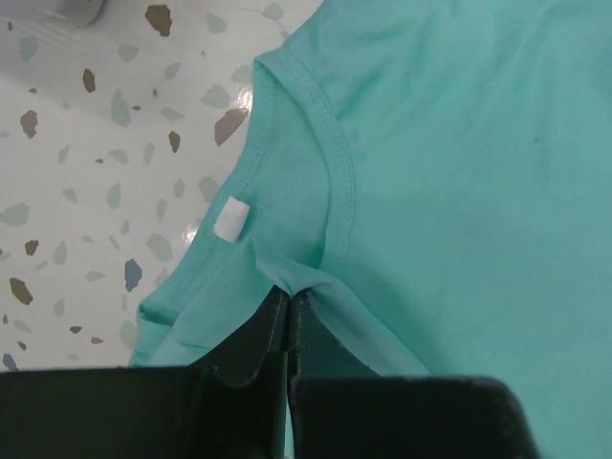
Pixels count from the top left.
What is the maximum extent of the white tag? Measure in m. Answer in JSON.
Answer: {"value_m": 0.024}
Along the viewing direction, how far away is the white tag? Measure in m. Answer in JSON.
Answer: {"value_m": 0.218}
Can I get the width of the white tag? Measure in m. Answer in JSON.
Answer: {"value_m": 0.015}
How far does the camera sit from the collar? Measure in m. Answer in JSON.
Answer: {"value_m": 0.214}
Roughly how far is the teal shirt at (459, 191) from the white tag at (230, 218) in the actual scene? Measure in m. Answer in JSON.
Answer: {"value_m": 0.132}
